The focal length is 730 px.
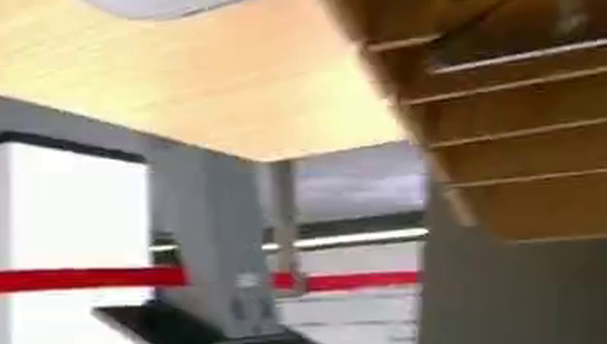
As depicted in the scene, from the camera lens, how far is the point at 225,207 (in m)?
1.575

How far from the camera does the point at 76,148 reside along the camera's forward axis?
371.3cm

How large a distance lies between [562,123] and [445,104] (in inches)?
1.47

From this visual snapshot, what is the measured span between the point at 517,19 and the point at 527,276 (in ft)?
0.703

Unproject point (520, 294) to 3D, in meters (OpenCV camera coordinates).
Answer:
(0.101, 0.058, 0.340)

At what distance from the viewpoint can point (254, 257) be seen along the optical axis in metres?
1.608

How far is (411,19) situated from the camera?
0.658 feet

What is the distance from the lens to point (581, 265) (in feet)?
1.081

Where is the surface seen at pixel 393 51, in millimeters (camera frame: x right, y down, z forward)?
(26, -35, 217)

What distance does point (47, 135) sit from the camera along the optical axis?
3581mm

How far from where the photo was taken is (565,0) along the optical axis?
0.149 metres

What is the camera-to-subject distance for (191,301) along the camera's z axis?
60.51 inches

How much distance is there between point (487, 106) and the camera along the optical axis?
23.9 centimetres

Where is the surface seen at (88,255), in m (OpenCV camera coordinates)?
(-1.093, 0.426, 3.613)
